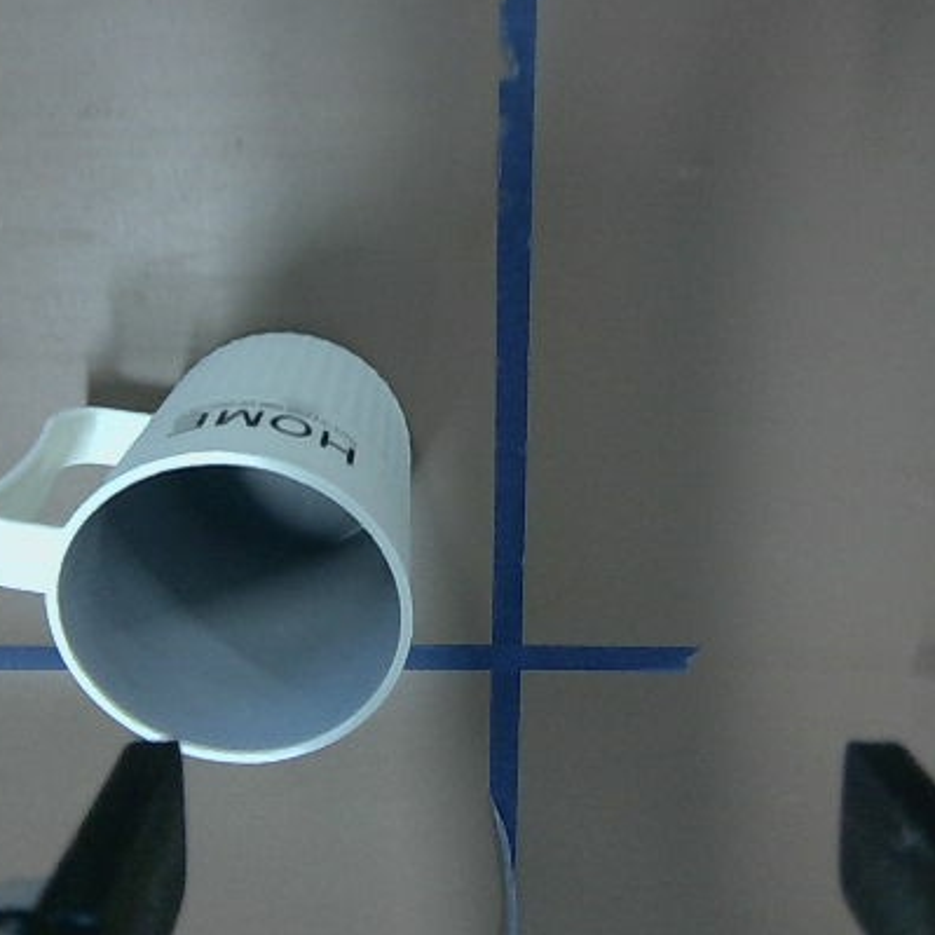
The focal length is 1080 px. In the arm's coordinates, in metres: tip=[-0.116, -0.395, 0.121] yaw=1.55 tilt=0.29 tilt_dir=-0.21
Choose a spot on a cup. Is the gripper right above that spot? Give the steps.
Cup: at (193, 657)
Spot straight below the gripper: (494, 379)
Gap right in the picture ≈ -0.073 m
Gap up in the picture ≈ -0.048 m
Picture right, in the arm's axes = (cos(yaw), sin(yaw)) = (cos(1.55), sin(1.55)) = (0.021, 1.000)
Picture up, in the arm's axes = (-sin(yaw), cos(yaw)) = (-1.000, 0.021)
Move = gap right * picture right + gap up * picture up = -0.073 * (0.021, 1.000) + (-0.048) * (-1.000, 0.021) = (0.046, -0.074) m
New position = tip + move = (-0.116, -0.395) + (0.046, -0.074) = (-0.070, -0.469) m
Distance to move = sqrt(0.046^2 + (-0.074)^2) = 0.087 m
Lined up (within 0.02 m)? 0.087 >= 0.02, so no
